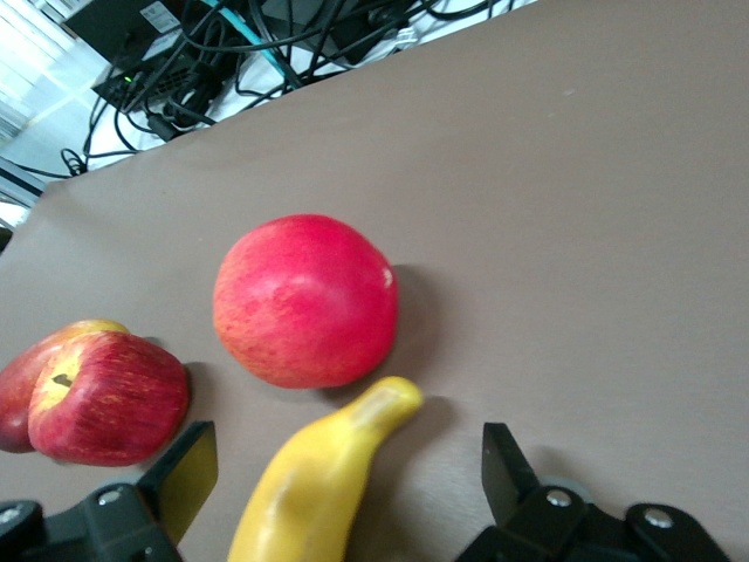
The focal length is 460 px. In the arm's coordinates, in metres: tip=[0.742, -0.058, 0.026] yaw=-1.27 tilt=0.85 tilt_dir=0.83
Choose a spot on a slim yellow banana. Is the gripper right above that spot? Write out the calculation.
Slim yellow banana: at (300, 512)
Going straight down, the gripper lands at: (349, 457)
Gap right in the image ≈ -0.014 m
Gap up in the image ≈ -0.018 m
Image right, in the arm's axes = (cos(yaw), sin(yaw)) = (cos(-1.27), sin(-1.27)) = (0.296, -0.955)
Image up, in the arm's axes = (-sin(yaw), cos(yaw)) = (0.955, 0.296)
Move = gap right * image right + gap up * image up = -0.014 * (0.296, -0.955) + (-0.018) * (0.955, 0.296) = (-0.021, 0.008) m
Target = tip + move = (0.742, -0.058) + (-0.021, 0.008) = (0.721, -0.050) m
Distance to move = sqrt((-0.021)^2 + 0.008^2) = 0.022 m
Lined up (within 0.02 m)? 0.022 >= 0.02, so no
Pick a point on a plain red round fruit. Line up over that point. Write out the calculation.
Plain red round fruit: at (306, 293)
Going straight down, the gripper lands at: (349, 457)
Gap right in the image ≈ 0.005 m, after correcting for the viewing angle (in raw pixels, the point is left of the landing spot)
Gap up in the image ≈ 0.049 m
Image right, in the arm's axes = (cos(yaw), sin(yaw)) = (cos(-1.27), sin(-1.27)) = (0.296, -0.955)
Image up, in the arm's axes = (-sin(yaw), cos(yaw)) = (0.955, 0.296)
Move = gap right * image right + gap up * image up = 0.005 * (0.296, -0.955) + 0.049 * (0.955, 0.296) = (0.048, 0.010) m
Target = tip + move = (0.742, -0.058) + (0.048, 0.010) = (0.790, -0.048) m
Distance to move = sqrt(0.048^2 + 0.010^2) = 0.049 m
Already lined up (within 0.02 m)? 0.049 >= 0.02, so no
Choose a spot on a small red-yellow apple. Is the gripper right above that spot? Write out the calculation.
Small red-yellow apple: at (110, 398)
Going straight down, the gripper lands at: (349, 457)
Gap right in the image ≈ -0.121 m
Gap up in the image ≈ 0.039 m
Image right, in the arm's axes = (cos(yaw), sin(yaw)) = (cos(-1.27), sin(-1.27)) = (0.296, -0.955)
Image up, in the arm's axes = (-sin(yaw), cos(yaw)) = (0.955, 0.296)
Move = gap right * image right + gap up * image up = -0.121 * (0.296, -0.955) + 0.039 * (0.955, 0.296) = (0.001, 0.127) m
Target = tip + move = (0.742, -0.058) + (0.001, 0.127) = (0.743, 0.069) m
Distance to move = sqrt(0.001^2 + 0.127^2) = 0.127 m
Lined up (within 0.02 m)? 0.127 >= 0.02, so no
